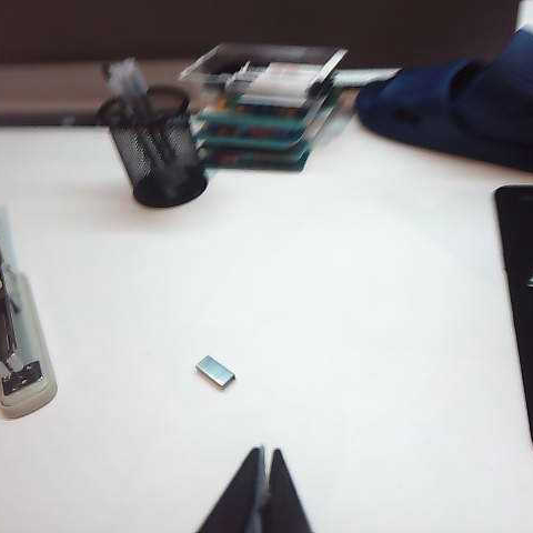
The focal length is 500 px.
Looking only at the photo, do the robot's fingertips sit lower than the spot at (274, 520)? No.
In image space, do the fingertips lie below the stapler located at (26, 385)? Yes.
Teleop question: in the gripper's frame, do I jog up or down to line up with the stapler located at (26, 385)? It's down in the gripper's frame.
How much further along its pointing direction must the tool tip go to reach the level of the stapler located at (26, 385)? Around 20.1 centimetres to go.
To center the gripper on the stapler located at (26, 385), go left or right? Left!
